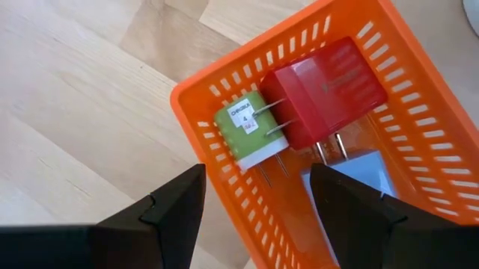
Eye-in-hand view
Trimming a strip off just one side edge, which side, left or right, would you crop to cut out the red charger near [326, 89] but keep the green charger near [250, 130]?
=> right
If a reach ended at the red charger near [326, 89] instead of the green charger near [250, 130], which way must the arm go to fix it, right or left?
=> left
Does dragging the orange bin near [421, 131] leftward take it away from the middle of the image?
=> no
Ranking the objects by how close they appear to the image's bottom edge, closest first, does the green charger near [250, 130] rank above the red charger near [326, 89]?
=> yes
